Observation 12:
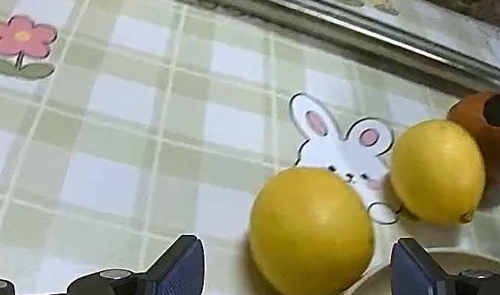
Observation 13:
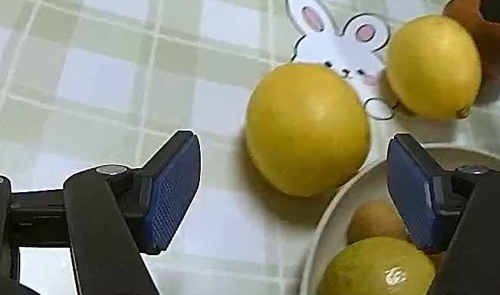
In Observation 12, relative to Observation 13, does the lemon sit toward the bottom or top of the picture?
bottom
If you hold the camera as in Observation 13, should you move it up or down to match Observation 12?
up
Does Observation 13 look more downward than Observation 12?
yes
